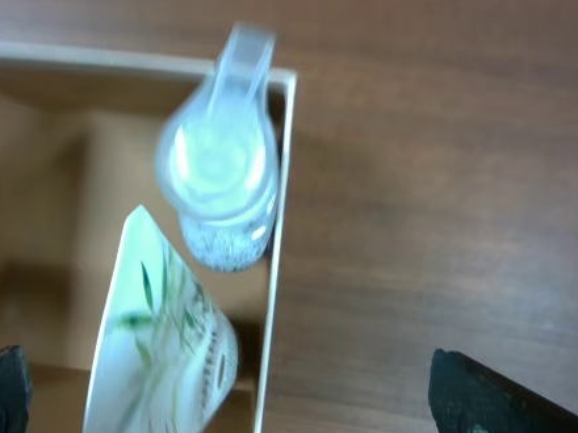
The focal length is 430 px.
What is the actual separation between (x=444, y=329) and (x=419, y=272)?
0.042 m

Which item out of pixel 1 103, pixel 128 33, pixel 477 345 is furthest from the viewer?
pixel 477 345

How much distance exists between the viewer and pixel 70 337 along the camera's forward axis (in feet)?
0.909

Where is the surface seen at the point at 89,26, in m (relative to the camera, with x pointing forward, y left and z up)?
(0.279, 0.138, 0.132)

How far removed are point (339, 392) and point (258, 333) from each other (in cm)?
6.8

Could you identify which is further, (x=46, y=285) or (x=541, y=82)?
(x=541, y=82)

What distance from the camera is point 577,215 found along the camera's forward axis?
1.007 ft

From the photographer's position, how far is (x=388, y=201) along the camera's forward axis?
0.972 feet

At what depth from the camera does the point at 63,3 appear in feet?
0.911

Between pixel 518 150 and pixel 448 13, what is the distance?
0.104 metres

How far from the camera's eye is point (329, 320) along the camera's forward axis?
11.54 inches

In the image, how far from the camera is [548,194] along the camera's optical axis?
0.305 meters

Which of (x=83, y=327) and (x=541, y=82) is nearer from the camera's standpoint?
(x=83, y=327)

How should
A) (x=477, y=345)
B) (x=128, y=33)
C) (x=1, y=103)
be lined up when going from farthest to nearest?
(x=477, y=345) > (x=128, y=33) > (x=1, y=103)

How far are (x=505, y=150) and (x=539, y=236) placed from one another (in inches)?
2.46

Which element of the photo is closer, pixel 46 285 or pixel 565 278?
pixel 46 285

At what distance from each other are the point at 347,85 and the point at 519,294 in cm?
18.2

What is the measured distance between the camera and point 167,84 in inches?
8.38

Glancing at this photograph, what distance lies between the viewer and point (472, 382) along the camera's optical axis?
85 mm

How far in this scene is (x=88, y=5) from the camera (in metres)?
0.279

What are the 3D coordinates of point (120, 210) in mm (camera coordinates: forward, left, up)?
(281, 116, 4)

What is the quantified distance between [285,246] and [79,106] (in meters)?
0.167

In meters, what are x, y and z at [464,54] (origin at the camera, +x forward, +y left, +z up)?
(0.301, -0.117, 0.110)
